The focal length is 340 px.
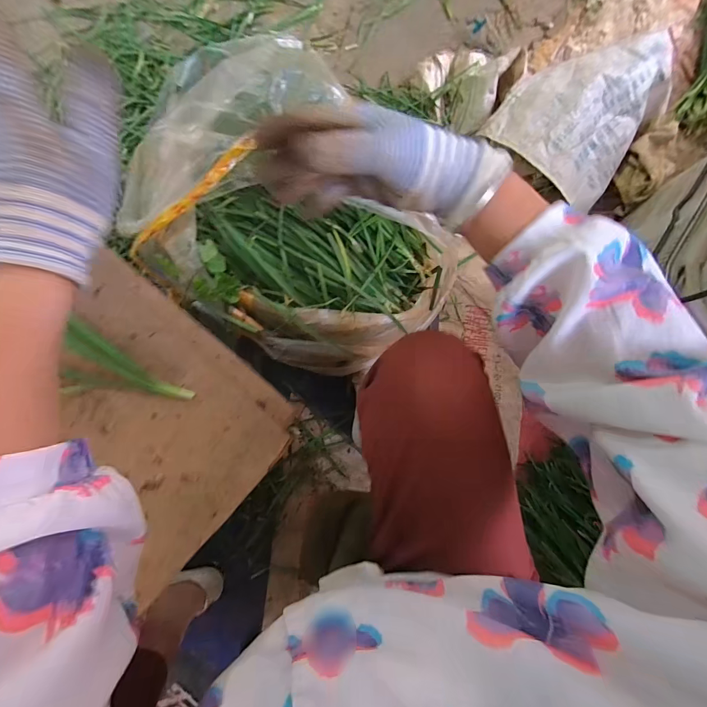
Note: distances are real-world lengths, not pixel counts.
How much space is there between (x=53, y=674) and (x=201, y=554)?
66.0 centimetres

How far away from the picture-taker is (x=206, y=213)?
568 millimetres

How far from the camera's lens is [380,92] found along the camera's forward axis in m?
0.858

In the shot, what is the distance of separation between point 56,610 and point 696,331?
1.388ft

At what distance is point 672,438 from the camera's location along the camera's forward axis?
0.202 m

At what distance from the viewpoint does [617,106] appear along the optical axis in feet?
2.547

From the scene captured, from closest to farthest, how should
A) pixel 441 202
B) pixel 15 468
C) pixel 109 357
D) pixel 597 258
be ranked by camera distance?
pixel 15 468 < pixel 597 258 < pixel 441 202 < pixel 109 357

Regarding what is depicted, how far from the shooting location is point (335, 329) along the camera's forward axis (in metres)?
0.593

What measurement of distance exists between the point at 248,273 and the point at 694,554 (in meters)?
0.590

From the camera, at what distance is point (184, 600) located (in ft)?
1.999

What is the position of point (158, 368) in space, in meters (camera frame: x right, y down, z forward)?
(-0.225, 0.017, 0.391)

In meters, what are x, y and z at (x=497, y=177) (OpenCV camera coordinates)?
(0.101, -0.124, 0.239)

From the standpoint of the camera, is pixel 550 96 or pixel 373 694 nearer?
pixel 373 694

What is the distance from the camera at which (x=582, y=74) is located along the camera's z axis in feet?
2.500

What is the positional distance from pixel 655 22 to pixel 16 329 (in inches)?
63.49

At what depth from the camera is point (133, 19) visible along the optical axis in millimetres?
846

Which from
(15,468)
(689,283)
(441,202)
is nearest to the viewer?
(15,468)

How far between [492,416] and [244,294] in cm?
43.8

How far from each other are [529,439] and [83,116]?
0.885 m

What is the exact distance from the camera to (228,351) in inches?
16.19

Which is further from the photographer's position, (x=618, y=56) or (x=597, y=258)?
(x=618, y=56)

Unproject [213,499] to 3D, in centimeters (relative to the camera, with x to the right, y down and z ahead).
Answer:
(-16.0, 16.8, 38.9)

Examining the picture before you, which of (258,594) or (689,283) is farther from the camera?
(258,594)
